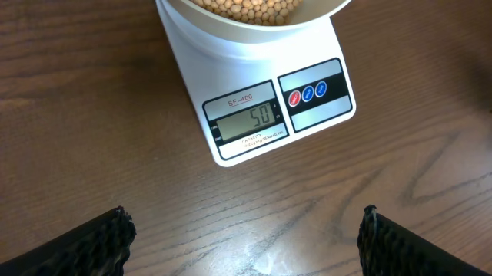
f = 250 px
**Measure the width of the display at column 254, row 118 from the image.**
1.9 centimeters

